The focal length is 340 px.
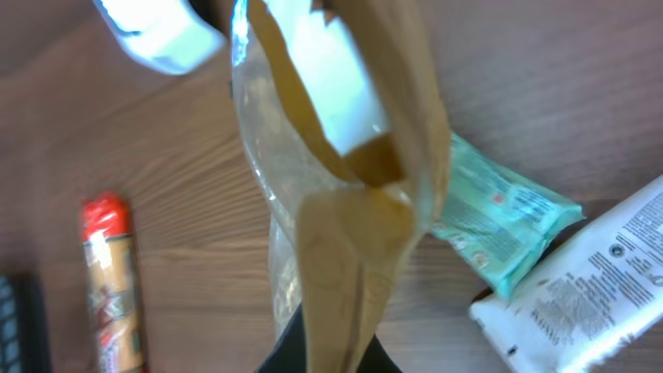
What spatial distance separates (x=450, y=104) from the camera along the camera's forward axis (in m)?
0.27

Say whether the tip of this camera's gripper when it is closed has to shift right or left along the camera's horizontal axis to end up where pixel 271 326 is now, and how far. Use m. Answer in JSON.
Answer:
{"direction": "left", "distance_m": 0.061}

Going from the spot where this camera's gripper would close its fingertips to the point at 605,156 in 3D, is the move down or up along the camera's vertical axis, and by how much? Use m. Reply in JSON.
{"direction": "up", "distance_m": 0.054}

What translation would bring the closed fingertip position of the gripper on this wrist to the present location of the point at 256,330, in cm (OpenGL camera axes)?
(-8.0, -12.6, -27.7)

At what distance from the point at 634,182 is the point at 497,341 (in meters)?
0.14

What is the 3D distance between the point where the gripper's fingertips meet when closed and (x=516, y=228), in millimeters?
184

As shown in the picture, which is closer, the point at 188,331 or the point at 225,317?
the point at 225,317

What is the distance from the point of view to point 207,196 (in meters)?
0.40

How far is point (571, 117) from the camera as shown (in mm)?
234

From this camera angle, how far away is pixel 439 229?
25.9cm

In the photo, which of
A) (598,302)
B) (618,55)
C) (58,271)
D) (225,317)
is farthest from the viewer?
(58,271)

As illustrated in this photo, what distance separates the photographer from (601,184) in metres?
0.23

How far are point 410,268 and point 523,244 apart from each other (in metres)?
0.09

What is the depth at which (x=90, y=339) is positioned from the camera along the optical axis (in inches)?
21.10

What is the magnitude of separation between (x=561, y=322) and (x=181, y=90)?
0.45 m

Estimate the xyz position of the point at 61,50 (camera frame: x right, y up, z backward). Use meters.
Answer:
(-0.454, 0.229, -0.566)

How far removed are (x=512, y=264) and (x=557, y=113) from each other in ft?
0.37

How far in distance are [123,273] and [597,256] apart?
0.52 m

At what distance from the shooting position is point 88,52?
0.53m

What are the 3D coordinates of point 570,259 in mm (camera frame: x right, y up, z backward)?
(158, -49, -217)

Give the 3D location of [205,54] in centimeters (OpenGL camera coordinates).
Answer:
(-14.5, 15.5, -39.6)

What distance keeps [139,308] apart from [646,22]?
60.2 centimetres

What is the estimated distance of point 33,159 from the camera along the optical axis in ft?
2.03

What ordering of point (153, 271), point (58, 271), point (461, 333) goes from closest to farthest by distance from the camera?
point (461, 333) → point (153, 271) → point (58, 271)

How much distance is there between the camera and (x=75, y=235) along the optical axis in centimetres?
55.3

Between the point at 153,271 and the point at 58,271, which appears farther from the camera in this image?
the point at 58,271
